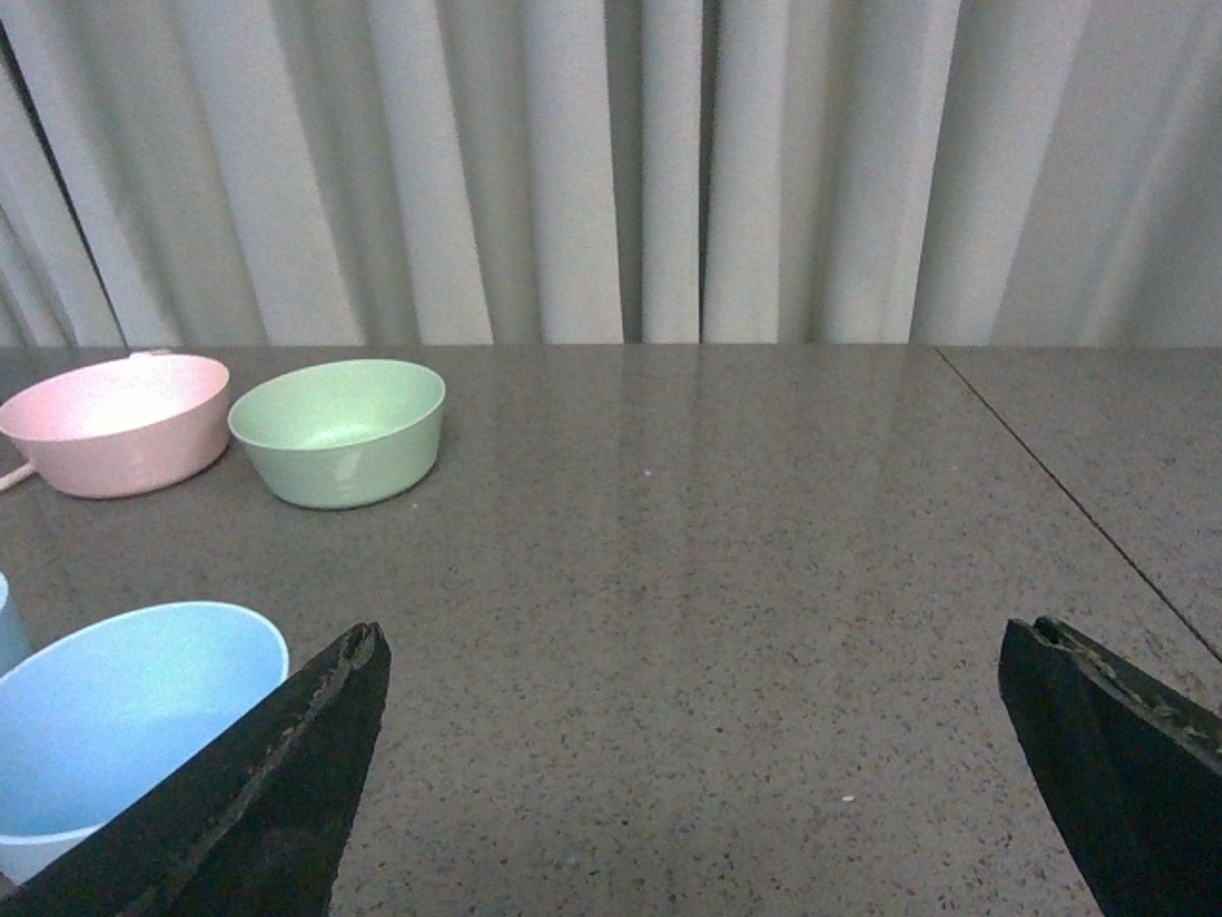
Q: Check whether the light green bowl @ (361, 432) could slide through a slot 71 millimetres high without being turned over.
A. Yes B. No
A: A.
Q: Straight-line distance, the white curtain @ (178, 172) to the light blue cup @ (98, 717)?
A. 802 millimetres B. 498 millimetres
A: B.
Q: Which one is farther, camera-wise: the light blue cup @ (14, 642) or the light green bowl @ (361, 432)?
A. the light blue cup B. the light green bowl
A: B.
